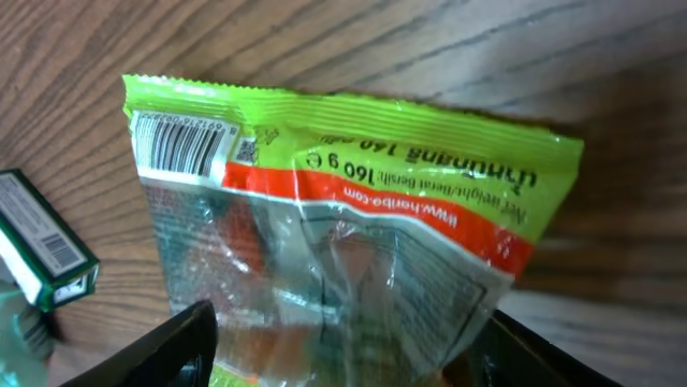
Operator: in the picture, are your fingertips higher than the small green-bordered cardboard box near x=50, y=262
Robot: No.
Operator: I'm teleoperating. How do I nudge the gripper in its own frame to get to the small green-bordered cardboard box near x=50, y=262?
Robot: The fingertips will meet the small green-bordered cardboard box near x=50, y=262 after a gripper-frame move of 17.2 centimetres to the left, 5.2 centimetres down and 9.5 centimetres forward.
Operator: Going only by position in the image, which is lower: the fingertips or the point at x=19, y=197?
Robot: In the image, the fingertips appear lower than the point at x=19, y=197.
